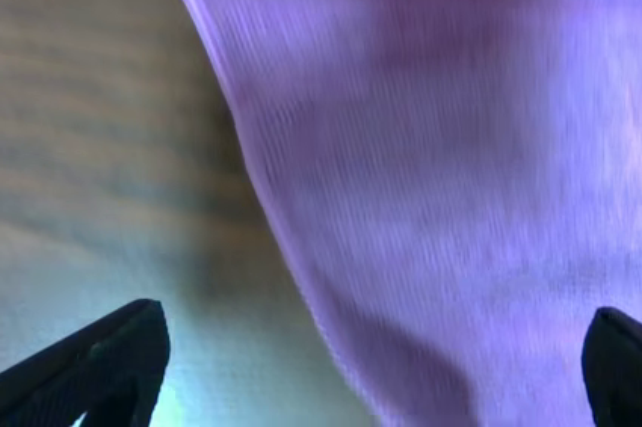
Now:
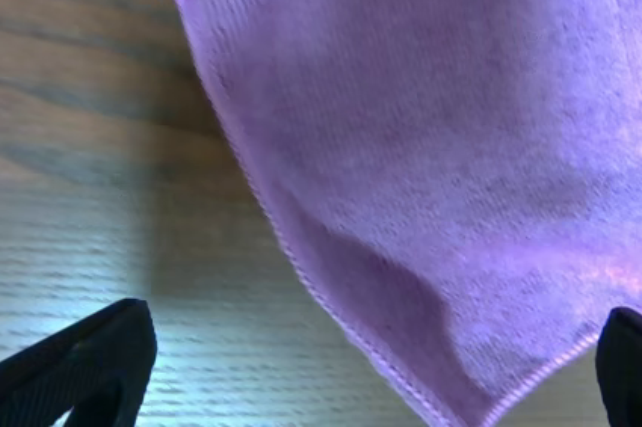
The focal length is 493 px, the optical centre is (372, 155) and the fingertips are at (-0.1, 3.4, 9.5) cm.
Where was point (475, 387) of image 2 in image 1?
out of view
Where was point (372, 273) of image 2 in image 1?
[402, 354]
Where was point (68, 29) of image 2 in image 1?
[139, 131]
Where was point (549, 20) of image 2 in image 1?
[565, 109]
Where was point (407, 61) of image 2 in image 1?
[434, 157]
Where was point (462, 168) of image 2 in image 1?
[486, 254]
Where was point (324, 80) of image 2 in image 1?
[358, 176]
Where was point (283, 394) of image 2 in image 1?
out of view
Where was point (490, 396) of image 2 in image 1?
out of view
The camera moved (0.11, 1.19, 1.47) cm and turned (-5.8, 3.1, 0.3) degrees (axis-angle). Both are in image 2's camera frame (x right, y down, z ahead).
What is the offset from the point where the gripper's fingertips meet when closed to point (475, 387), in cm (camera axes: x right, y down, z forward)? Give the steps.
Same point in image 1: out of view, so can't triangulate
Depth ≈ 16.5 cm
Right of the camera = (x − centre x) × depth / focal length = (475 − 372) × 16.5 / 493 = 3.4 cm
Down from the camera = (y − centre y) × depth / focal length = (387 − 155) × 16.5 / 493 = 7.8 cm
Offset = (right, down, depth) − fingertips = (3.4, 7.8, 16.5) − (-0.1, 3.4, 9.5) = (3.5, 4.4, 7.0) cm
Would closing now pinch that exact spot? no
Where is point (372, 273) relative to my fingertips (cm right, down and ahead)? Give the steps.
Same point in image 1: (402, 354)
Lens distortion: small
Without the rotation = (402, 354) rotated by (5.8, -3.1, -0.3) degrees = (376, 298)
Parallax in y = 298 − 273 = 25 px
Pixels from centre = 298 − 155 = 143 px
Depth = (focal length × move down − pixels from centre × move ahead) / parallax = (493 × 1.19 − 143 × 1.47) / 25 = (586.67 − 210.21) / 25 = 376.46 / 25 = 15.1 cm
Right of the camera = (x − centre x) × depth / focal length = (372 − 372) × 15.1 / 493 = 0.0 cm
Down from the camera = (y − centre y) × depth / focal length = (273 − 155) × 15.1 / 493 = 3.6 cm
Offset = (right, down, depth) − fingertips = (0.0, 3.6, 15.1) − (-0.1, 3.4, 9.5) = (0.1, 0.2, 5.6) cm
Would closing now pinch that exact spot? no
